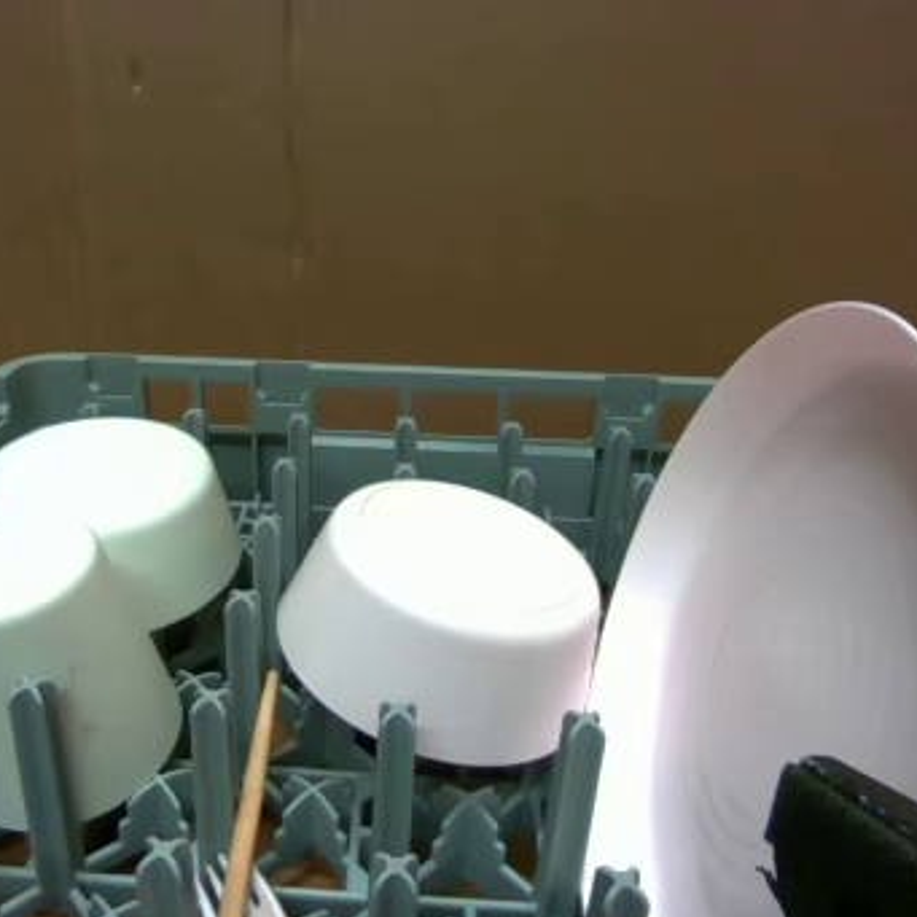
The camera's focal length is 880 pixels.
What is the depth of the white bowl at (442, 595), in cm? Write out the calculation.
Physical size ≈ 10.2 cm
Edges: (311, 555), (585, 692)
Size in pixels = √((585 - 311)² + (692 - 555)²) = 306 px
Distance from the camera = focal length × physical size / size in pixels = 880 × 10.2 / 306 = 29.3 cm
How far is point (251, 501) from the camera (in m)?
0.49
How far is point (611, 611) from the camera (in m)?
0.31
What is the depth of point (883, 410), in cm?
21.5
